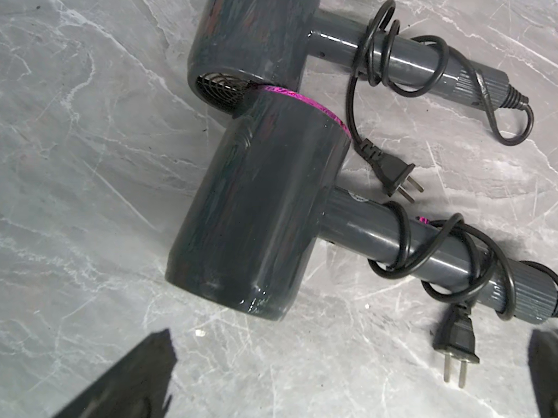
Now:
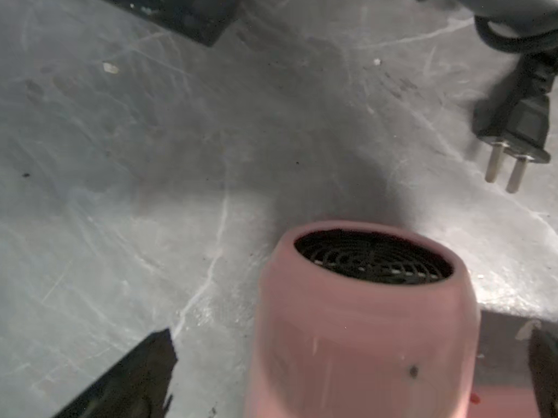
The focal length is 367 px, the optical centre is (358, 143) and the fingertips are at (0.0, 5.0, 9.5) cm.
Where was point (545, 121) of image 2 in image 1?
[472, 335]
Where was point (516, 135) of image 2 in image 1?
[456, 347]
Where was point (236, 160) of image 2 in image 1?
[280, 389]
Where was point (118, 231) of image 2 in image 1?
out of view
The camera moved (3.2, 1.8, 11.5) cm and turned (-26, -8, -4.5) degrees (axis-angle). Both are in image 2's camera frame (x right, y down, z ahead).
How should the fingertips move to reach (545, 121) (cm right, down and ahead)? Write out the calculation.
In image 1: (472, 335)
Lens distortion: small, but non-square pixels can throw off triangulation
Depth ≈ 15.1 cm
Right of the camera = (x − centre x) × depth / focal length = (545 − 358) × 15.1 / 367 = 7.7 cm
Down from the camera = (y − centre y) × depth / focal length = (121 − 143) × 15.1 / 367 = -0.9 cm
From the fingertips = (right, down, depth) − fingertips = (7.7, -0.9, 15.1) − (0.0, 5.0, 9.5) = (7.7, -5.9, 5.6) cm
Between the fingers? no
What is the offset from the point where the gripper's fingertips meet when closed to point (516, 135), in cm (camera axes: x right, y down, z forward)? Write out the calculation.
In image 1: (456, 347)
Lens distortion: small, but non-square pixels can throw off triangulation
Depth ≈ 14.7 cm
Right of the camera = (x − centre x) × depth / focal length = (516 − 358) × 14.7 / 367 = 6.3 cm
Down from the camera = (y − centre y) × depth / focal length = (135 − 143) × 14.7 / 367 = -0.3 cm
From the fingertips = (right, down, depth) − fingertips = (6.3, -0.3, 14.7) − (0.0, 5.0, 9.5) = (6.3, -5.3, 5.2) cm
Between the fingers? no
